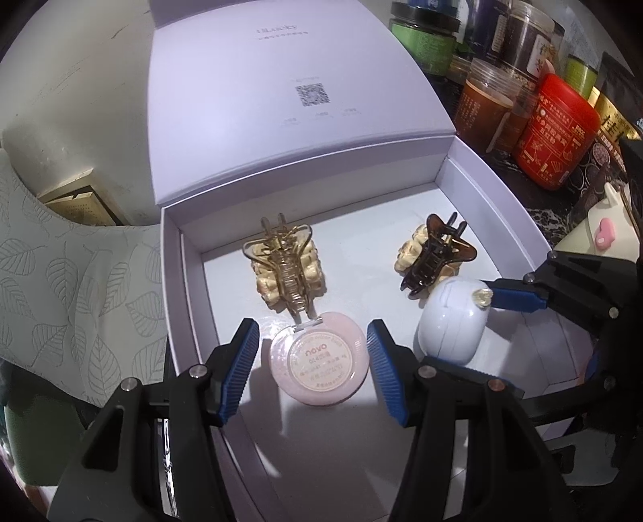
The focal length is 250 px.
Along the camera's viewing axis, the spot at pixel <323, 363> is 12.5 cm out.
The depth of the spot at pixel <161, 245> is 11.1 cm.
Subtracting the depth of the spot at pixel <383, 375> from that of the spot at pixel <285, 115> gives 4.5 cm.
The spot at pixel <277, 146> lies at roughly 13.3 cm from the camera.
